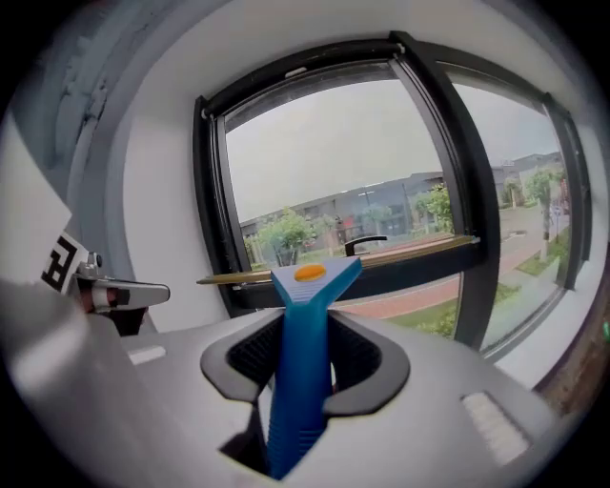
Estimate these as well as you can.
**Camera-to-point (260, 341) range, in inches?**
About 2.7 inches from the camera.

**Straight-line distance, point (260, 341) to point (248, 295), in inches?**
It's about 18.4 inches.

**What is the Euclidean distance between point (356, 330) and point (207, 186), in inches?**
Around 23.4 inches, point to point.

